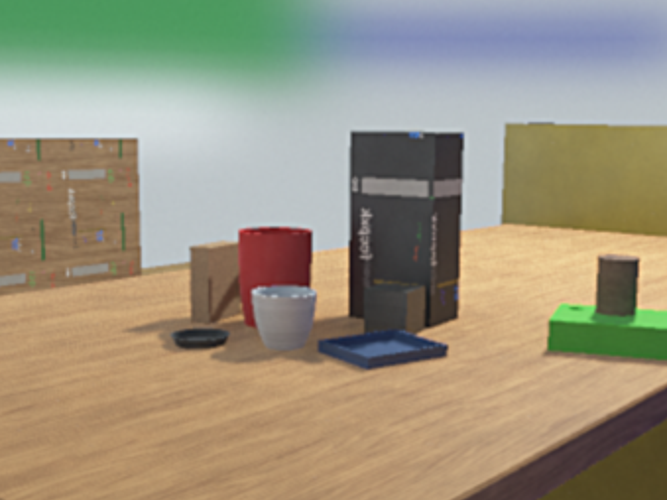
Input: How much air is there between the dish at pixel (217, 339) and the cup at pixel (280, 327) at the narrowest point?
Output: 2.6cm
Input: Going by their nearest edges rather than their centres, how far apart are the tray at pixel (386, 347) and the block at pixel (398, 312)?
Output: 1.0cm
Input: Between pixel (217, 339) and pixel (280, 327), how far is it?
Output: 5.6cm
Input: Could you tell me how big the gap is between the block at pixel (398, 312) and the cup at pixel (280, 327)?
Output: 5.7cm
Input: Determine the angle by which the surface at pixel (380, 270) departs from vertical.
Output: 0 deg
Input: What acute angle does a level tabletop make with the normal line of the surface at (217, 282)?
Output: 0 deg
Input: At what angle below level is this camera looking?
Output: 7 deg
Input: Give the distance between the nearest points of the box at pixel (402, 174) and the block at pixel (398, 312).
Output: 1.0cm
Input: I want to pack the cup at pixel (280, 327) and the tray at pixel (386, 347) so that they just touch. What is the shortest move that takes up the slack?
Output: 1.4cm
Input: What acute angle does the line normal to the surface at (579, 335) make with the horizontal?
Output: 0 deg
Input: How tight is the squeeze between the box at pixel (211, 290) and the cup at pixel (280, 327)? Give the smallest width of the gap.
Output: 9.1cm
